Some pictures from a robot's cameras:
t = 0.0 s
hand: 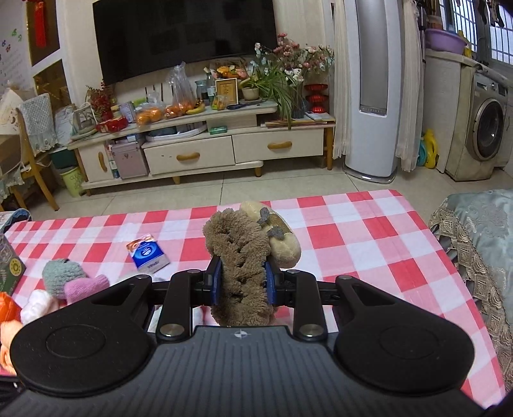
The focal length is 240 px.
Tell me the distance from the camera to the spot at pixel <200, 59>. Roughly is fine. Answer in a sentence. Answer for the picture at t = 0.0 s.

That's 126 cm.

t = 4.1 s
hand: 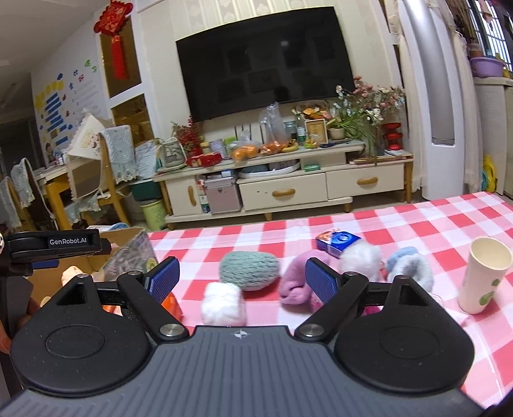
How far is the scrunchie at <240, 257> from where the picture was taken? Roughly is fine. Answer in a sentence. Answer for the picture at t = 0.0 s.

It's roughly 12 cm from the lens.

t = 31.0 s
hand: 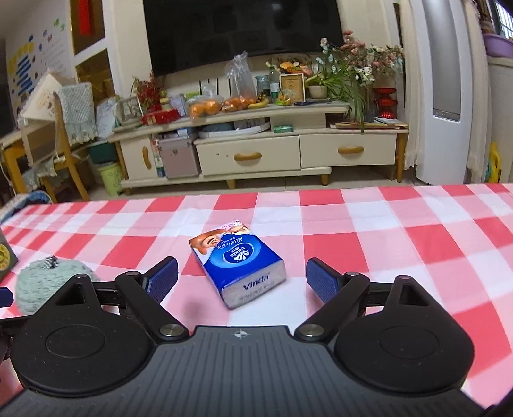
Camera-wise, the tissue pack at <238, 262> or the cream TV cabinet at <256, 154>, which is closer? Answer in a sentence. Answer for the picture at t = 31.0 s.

The tissue pack is the nearer one.

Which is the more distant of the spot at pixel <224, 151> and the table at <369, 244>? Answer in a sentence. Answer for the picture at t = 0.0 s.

The spot at pixel <224, 151> is more distant.

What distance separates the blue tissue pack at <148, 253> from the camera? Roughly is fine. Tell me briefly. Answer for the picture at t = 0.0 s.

Around 33 cm.

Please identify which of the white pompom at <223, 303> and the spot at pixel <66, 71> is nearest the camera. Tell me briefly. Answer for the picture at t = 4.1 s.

The white pompom at <223, 303>.

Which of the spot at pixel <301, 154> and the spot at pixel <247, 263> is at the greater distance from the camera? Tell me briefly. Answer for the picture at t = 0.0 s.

Farther: the spot at pixel <301, 154>

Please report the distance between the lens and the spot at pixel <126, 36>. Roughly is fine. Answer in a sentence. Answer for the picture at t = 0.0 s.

I'd estimate 112 cm.

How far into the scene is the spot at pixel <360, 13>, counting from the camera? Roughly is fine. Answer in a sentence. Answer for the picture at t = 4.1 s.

The depth is 113 cm.

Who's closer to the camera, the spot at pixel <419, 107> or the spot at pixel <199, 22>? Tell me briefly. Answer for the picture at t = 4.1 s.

The spot at pixel <419, 107>, it seems.

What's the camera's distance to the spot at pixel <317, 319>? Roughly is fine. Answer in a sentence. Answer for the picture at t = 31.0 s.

It's roughly 6 cm from the lens.

